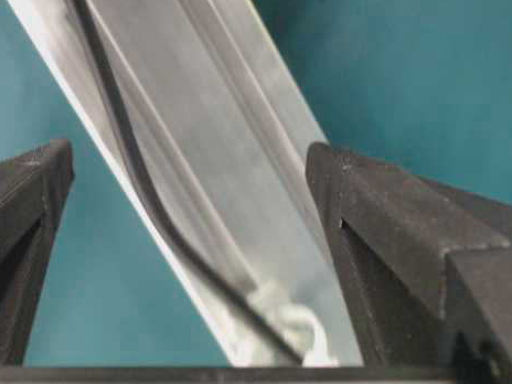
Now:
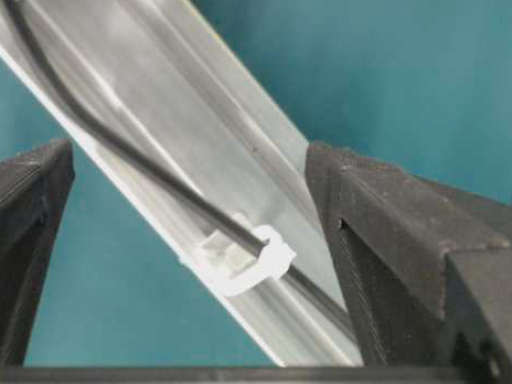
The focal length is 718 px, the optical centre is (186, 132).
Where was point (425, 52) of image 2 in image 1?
[508, 125]
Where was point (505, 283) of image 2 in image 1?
on the gripper
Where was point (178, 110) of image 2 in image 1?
[231, 156]
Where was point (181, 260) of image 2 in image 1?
[198, 306]
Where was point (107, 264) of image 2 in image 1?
[118, 297]
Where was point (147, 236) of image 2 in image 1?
[166, 274]
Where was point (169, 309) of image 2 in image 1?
[175, 354]
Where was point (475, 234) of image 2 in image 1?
on the gripper
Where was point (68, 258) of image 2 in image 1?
[77, 284]
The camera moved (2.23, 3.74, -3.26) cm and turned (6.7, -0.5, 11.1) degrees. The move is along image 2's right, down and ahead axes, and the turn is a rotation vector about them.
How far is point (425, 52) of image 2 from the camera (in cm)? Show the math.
In image 1: (508, 125)
Lens distortion: small
Without the rotation = (508, 125) rotated by (-6.7, 0.5, -11.1) degrees = (516, 146)
Parallax in y = 146 − 52 = 94 px
Pixels from centre = 146 − 132 = 14 px
Depth = (focal length × move down − pixels from centre × move ahead) ÷ parallax = (718 × 3.74 − 14 × (-3.26)) ÷ 94 = (2685.32 − (-45.64)) ÷ 94 = 2730.96 ÷ 94 = 29.1 cm
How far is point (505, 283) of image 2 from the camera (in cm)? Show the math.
In image 1: it moves with the camera, so can't triangulate
Depth by eye ≈ 8.0 cm
